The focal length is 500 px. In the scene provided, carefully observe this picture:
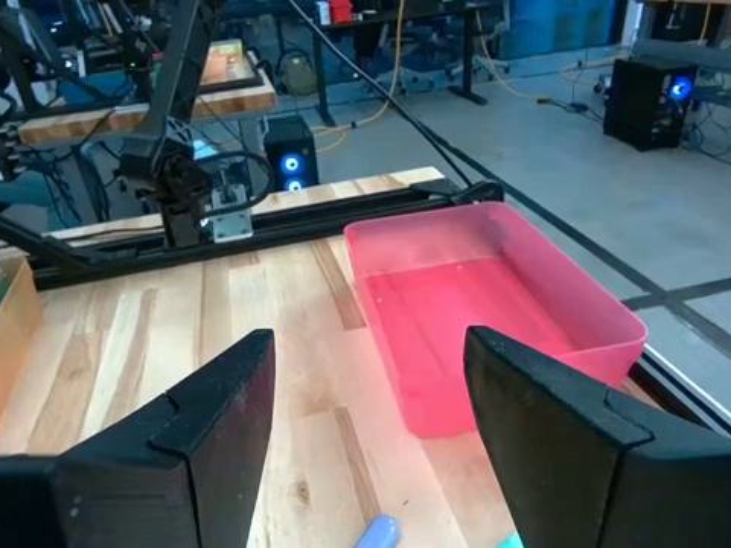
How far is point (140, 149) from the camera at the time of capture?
1.830 ft

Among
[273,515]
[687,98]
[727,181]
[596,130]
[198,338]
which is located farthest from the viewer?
[596,130]

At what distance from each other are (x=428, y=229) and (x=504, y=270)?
0.339 feet

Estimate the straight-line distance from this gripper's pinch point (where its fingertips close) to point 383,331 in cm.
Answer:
34.5

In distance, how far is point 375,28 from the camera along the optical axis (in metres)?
3.862

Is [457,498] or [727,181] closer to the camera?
[457,498]

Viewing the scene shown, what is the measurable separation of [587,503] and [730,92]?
3.728 metres

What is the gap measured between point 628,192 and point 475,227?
227.3 centimetres

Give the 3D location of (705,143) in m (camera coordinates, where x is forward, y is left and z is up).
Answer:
(3.030, -2.004, 0.770)

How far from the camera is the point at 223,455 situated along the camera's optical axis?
0.069m

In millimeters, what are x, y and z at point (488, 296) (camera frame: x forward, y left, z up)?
(558, -134, -24)

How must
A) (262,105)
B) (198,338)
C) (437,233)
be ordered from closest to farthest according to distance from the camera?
(198,338) < (437,233) < (262,105)

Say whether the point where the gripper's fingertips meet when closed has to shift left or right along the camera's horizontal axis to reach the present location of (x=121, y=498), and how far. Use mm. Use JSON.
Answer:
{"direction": "left", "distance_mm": 25}

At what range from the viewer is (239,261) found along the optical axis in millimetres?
648

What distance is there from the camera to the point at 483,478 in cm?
35.9

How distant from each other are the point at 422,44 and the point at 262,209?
12.788 feet

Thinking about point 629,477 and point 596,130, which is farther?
point 596,130

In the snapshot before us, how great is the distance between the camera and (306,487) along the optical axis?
1.174 ft

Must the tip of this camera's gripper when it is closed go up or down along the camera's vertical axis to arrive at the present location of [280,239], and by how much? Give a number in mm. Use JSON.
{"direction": "up", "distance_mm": 66}

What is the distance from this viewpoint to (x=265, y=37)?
3.791 metres

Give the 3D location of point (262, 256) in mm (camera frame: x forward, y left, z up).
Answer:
(654, 138, 23)

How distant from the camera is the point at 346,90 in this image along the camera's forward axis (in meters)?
4.220

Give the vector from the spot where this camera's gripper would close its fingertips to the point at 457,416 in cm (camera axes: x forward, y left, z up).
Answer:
(26.6, -6.5, -8.8)

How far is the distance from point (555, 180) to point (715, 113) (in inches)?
63.18

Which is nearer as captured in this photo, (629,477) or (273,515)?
(629,477)

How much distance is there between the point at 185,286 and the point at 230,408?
1.851 ft

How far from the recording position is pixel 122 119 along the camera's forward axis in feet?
4.950
